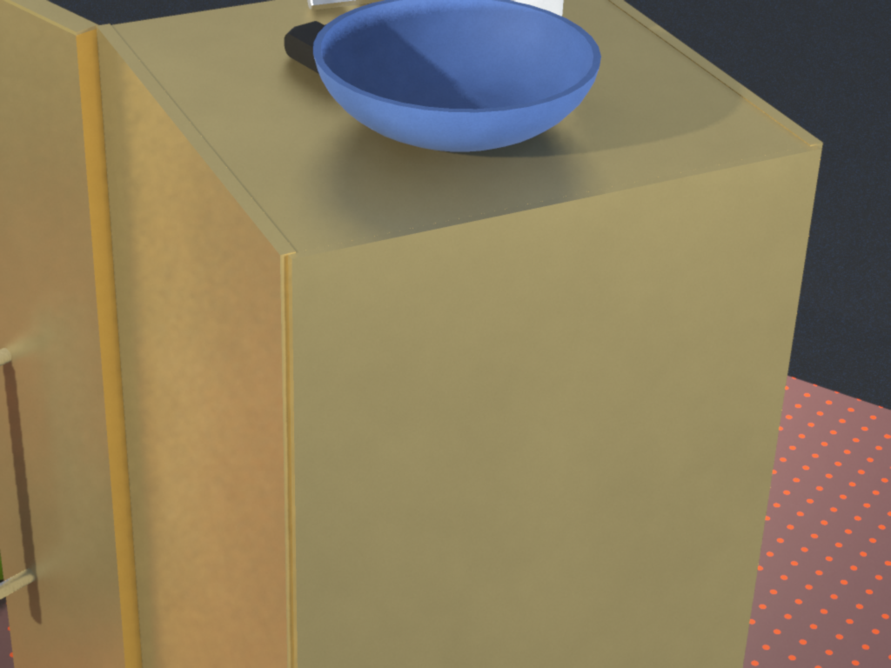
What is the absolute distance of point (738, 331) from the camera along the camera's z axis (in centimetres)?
79.2

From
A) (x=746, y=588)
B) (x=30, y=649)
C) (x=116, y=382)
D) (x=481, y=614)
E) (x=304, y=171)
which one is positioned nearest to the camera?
(x=304, y=171)

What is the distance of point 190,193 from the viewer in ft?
2.495

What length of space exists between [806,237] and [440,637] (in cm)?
22.6

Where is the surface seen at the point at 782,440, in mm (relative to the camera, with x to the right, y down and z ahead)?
(276, 87, 1561)

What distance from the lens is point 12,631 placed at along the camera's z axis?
1116 millimetres

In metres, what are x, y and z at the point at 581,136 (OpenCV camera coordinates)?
(0.055, -0.079, 0.763)

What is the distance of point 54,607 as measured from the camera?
1065mm

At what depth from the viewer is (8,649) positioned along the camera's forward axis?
1.320 m

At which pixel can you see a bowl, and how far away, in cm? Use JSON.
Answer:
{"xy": [456, 70], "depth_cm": 79.7}

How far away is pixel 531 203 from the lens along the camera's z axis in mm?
714

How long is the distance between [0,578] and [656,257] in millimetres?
763

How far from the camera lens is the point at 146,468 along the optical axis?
0.932 meters

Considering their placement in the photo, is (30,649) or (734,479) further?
(30,649)

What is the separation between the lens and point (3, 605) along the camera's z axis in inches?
53.48

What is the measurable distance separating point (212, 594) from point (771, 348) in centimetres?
27.5

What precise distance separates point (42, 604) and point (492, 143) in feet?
1.580

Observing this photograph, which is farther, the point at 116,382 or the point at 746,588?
the point at 116,382
